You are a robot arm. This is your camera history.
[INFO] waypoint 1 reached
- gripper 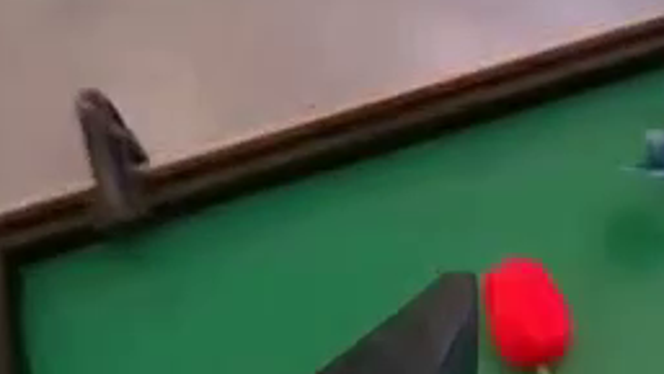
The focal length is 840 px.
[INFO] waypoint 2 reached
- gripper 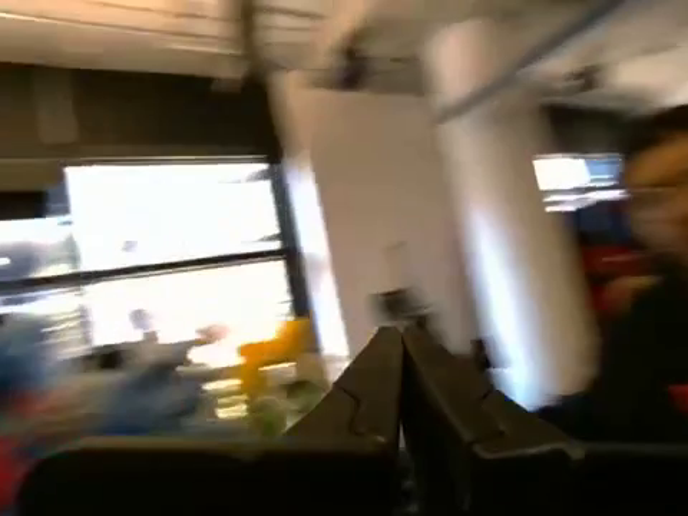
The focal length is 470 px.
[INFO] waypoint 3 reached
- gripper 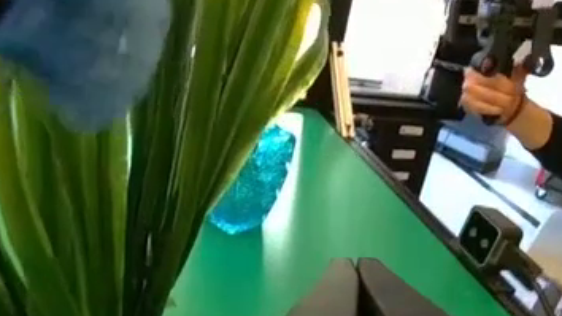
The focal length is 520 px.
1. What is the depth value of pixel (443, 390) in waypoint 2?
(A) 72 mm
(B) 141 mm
A
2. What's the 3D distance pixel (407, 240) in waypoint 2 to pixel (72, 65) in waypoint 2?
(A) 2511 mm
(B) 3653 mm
A
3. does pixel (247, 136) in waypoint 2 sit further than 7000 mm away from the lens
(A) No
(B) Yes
A
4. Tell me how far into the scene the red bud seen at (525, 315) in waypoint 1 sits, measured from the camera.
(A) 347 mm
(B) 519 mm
A
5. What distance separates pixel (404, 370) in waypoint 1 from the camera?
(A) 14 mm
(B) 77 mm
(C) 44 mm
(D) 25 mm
B
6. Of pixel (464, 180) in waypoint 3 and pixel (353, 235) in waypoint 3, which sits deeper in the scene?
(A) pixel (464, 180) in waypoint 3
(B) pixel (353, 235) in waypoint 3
A
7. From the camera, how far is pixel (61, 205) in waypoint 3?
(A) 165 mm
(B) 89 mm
B
